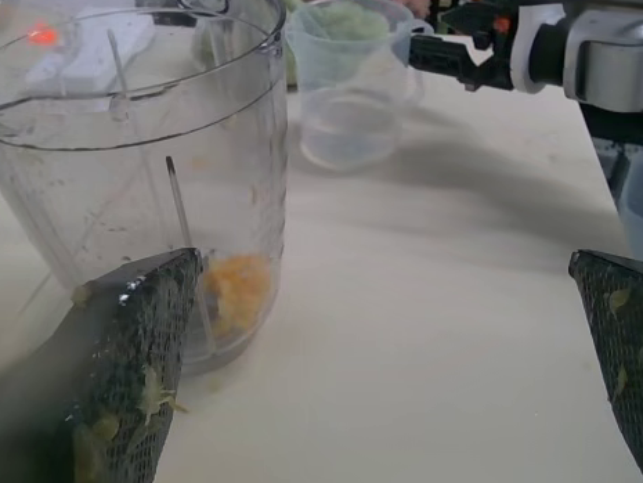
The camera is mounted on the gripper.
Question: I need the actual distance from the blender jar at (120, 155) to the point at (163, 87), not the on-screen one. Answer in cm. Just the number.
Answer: 2.9

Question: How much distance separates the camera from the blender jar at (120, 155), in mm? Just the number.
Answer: 179

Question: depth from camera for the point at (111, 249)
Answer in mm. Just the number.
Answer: 210

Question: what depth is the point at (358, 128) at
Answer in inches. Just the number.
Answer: 17.0

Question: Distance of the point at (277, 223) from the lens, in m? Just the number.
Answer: 0.275

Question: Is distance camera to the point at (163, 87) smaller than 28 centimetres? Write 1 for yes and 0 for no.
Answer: 1

